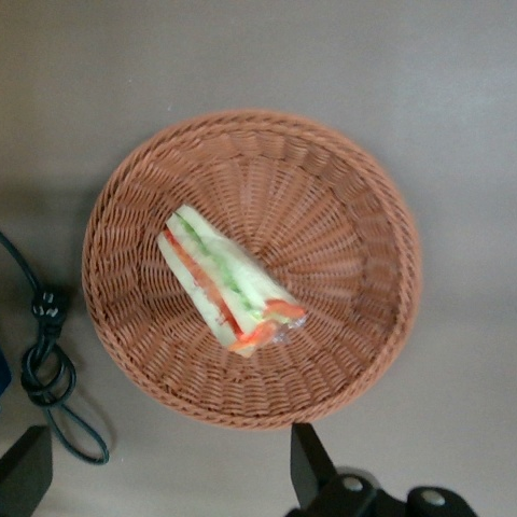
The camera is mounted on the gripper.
If the wicker basket seen at 358,205 were slid straight up to the top edge of the photo, would it still be in the left half?
no
Which way, right or left, should you tell someone standing in front of the camera and facing it to turn so the wicker basket seen at 358,205 is straight ahead?
left
